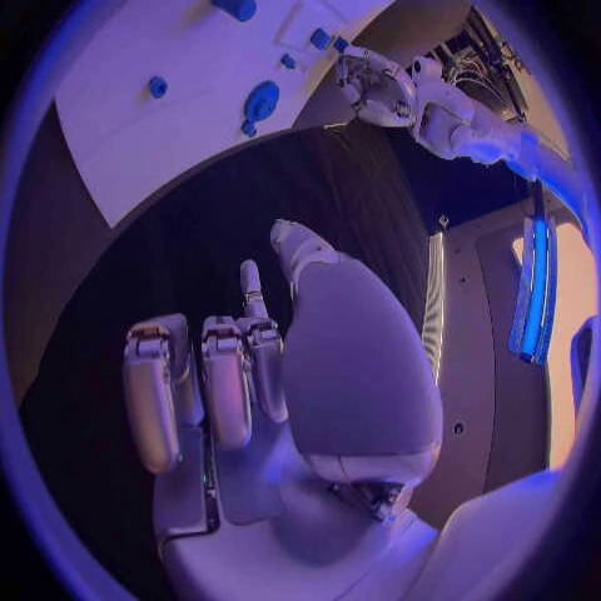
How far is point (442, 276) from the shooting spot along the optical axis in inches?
61.83

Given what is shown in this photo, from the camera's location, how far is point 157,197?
177mm

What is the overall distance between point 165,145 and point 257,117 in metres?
0.136

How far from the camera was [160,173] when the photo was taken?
0.500 ft

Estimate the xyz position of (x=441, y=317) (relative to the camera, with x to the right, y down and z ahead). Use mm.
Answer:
(1437, 134, 1301)

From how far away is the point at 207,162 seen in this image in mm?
215

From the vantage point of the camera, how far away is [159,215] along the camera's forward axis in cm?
18.8

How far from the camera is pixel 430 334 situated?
50.44 inches

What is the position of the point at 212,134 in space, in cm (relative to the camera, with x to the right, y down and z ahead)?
(-11.7, -18.6, 17.6)

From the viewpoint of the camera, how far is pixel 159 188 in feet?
0.553

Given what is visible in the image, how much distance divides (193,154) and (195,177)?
5.0 centimetres

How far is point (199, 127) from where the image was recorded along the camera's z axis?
0.148 metres
